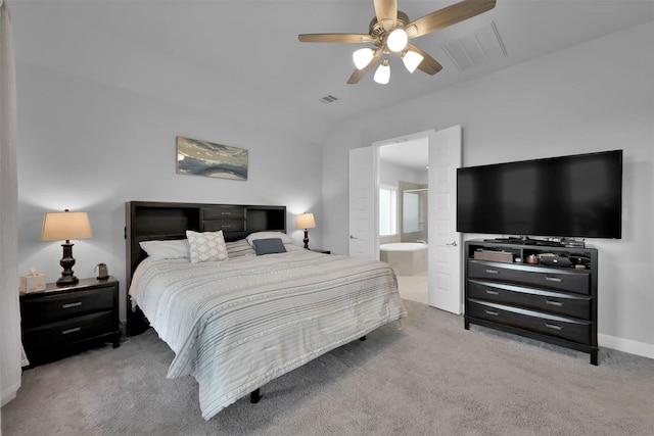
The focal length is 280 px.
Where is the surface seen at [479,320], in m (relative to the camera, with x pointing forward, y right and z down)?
(2.99, 1.64, 1.10)

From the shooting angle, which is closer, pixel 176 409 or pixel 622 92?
pixel 176 409

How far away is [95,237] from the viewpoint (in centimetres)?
302

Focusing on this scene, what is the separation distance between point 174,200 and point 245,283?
2151mm

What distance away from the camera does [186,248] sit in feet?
10.4

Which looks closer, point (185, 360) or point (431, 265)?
point (185, 360)

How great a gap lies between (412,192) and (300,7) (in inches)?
250

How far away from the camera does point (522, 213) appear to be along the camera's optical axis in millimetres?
2910

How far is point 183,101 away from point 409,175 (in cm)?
623

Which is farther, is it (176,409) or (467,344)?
(467,344)

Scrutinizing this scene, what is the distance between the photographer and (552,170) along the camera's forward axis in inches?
108

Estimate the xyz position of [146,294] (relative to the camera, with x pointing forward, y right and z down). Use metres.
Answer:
(2.50, -1.62, 0.69)

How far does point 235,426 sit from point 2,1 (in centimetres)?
279

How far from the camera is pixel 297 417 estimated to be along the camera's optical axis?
1738 millimetres

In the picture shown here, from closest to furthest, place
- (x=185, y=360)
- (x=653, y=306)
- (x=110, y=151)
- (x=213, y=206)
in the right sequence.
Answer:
(x=185, y=360) → (x=653, y=306) → (x=110, y=151) → (x=213, y=206)

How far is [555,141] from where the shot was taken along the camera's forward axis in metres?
2.98

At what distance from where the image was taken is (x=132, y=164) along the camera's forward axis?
326cm

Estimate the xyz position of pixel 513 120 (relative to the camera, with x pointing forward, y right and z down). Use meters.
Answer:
(3.25, 2.17, -1.13)

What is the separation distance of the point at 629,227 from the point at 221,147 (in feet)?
15.4

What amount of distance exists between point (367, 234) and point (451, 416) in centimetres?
297

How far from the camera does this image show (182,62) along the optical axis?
3.04 meters

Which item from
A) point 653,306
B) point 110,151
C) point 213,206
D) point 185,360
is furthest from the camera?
point 213,206

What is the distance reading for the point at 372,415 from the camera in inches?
69.1
